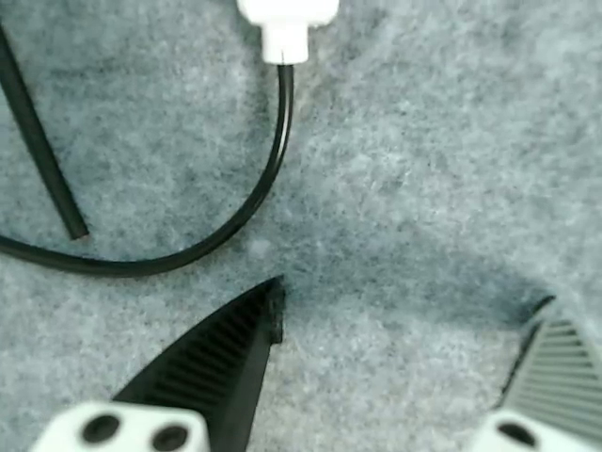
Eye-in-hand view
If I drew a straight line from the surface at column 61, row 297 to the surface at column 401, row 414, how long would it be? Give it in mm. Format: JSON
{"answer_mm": 100}
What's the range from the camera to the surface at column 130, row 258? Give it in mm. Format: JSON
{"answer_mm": 115}
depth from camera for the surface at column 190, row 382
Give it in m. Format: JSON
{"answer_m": 0.087}
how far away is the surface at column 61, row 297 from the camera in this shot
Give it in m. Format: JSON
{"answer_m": 0.120}
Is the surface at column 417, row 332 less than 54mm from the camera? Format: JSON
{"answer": false}
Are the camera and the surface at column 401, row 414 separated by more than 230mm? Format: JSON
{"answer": false}
